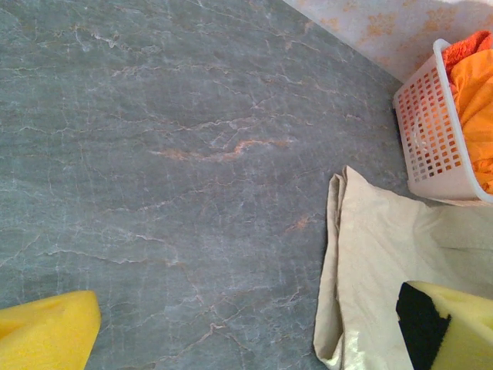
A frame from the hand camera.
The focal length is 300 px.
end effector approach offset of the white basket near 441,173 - 13 in
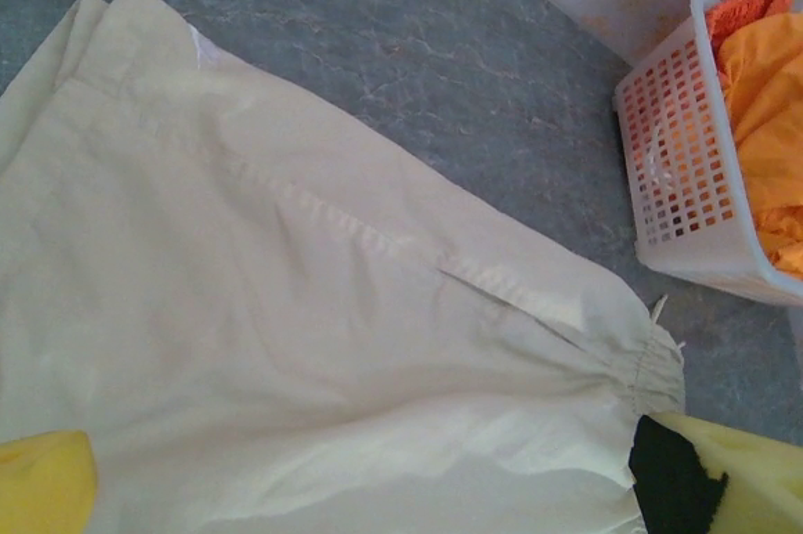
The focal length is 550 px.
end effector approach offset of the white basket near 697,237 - 13 in
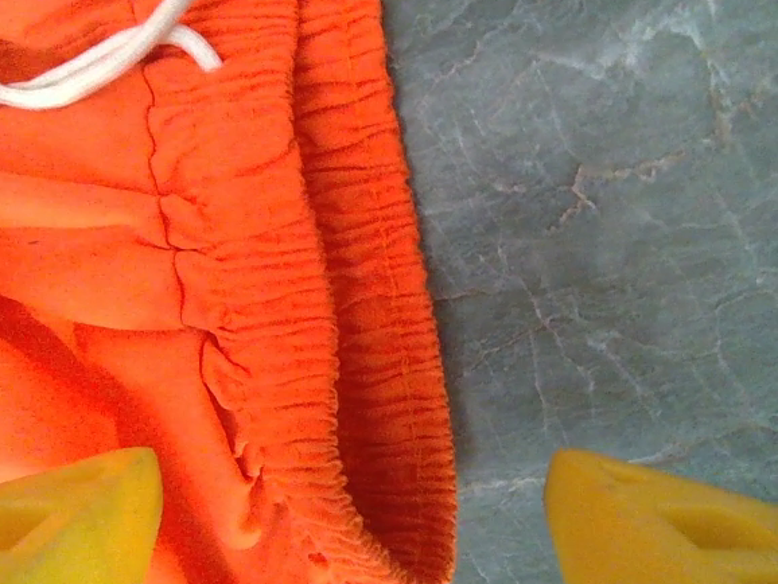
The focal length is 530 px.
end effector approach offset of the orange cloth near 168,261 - 2 in
